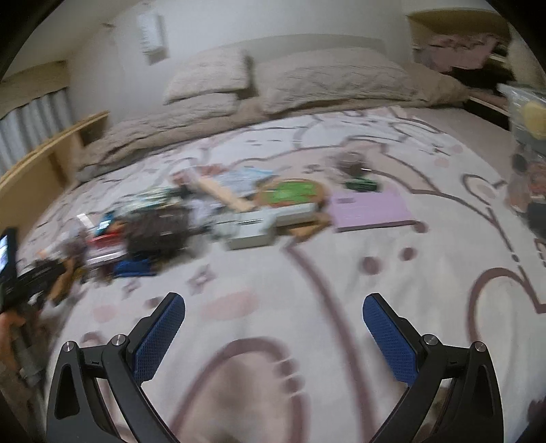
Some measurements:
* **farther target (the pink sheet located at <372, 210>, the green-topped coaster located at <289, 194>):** the green-topped coaster
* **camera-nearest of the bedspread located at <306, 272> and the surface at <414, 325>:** the surface at <414, 325>
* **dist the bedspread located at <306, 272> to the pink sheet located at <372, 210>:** 11.2 centimetres
